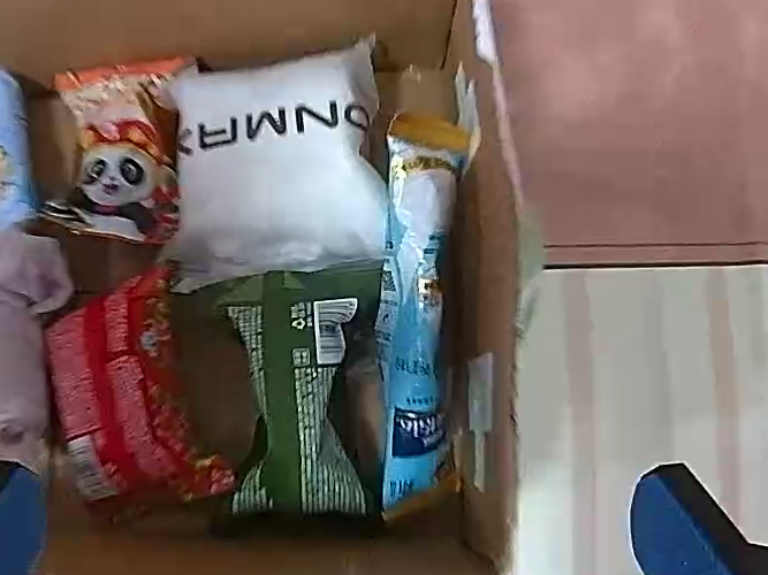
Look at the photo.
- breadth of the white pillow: 83 mm
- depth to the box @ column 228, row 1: 318 mm
